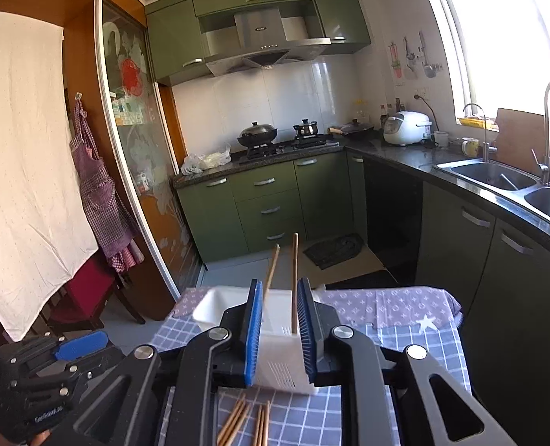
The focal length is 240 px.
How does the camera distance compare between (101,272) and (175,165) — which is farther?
(175,165)

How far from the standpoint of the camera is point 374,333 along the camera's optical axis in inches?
13.74

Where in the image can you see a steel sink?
(514, 182)

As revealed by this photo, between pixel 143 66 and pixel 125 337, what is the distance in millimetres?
1989

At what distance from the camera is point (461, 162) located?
823 mm

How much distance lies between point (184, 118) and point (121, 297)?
5.190 ft

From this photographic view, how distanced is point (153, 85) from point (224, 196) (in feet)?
3.56

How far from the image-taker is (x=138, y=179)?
1199 millimetres

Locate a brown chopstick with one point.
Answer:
(295,280)

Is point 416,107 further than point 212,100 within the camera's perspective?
No

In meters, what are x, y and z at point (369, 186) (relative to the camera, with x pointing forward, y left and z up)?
(1.415, -0.589, 0.232)

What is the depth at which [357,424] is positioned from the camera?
0.130 ft

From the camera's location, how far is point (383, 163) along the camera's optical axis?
1.15 meters

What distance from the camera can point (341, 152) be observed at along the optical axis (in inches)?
65.20

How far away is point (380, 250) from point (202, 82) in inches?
78.81

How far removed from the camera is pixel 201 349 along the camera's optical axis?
0.228 ft

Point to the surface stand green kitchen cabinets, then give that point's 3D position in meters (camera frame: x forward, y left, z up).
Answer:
[266, 202], at (1.770, 0.062, 0.149)

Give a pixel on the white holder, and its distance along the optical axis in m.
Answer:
(278,367), 0.251 m

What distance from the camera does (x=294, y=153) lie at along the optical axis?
5.403 feet

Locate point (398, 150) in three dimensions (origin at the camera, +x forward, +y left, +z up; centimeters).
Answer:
(122.1, -70.7, 42.5)
